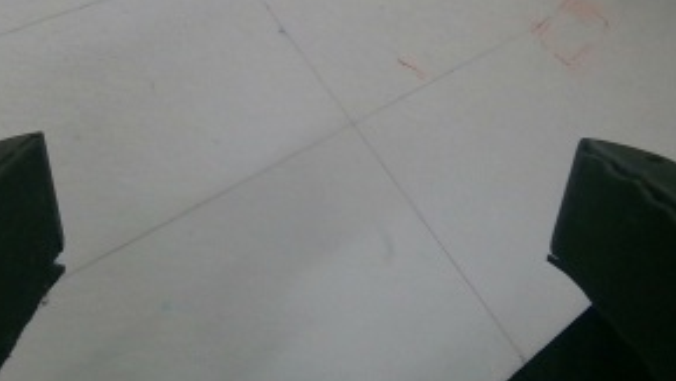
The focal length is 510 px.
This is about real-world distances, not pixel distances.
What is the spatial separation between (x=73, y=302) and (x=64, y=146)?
0.178ft

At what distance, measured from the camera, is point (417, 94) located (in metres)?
0.221

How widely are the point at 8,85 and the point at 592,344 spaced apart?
0.232 metres

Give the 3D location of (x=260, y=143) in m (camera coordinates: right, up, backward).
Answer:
(-0.029, 0.017, -0.189)

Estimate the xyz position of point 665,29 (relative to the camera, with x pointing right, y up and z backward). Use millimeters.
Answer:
(169, 84, -288)

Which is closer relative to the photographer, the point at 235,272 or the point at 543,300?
the point at 235,272

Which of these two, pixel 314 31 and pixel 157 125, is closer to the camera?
pixel 157 125

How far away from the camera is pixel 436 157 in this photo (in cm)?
21.1

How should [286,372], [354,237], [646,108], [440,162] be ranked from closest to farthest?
1. [286,372]
2. [354,237]
3. [440,162]
4. [646,108]

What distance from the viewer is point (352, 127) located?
0.204 metres

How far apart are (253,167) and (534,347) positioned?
0.121 metres

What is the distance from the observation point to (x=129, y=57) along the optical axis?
0.185 m

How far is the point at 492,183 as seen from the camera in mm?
215

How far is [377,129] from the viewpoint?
207mm

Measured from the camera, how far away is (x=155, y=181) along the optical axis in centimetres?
17.0

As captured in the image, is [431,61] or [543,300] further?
[431,61]

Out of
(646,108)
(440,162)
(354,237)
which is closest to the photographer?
(354,237)

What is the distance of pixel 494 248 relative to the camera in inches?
8.01

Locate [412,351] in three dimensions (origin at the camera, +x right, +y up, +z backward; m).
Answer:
(0.025, -0.055, -0.177)

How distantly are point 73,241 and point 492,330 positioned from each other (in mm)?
148

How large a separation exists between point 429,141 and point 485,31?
2.82 inches

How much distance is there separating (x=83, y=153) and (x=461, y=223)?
14.2 centimetres

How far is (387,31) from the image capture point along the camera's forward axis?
22.9 cm
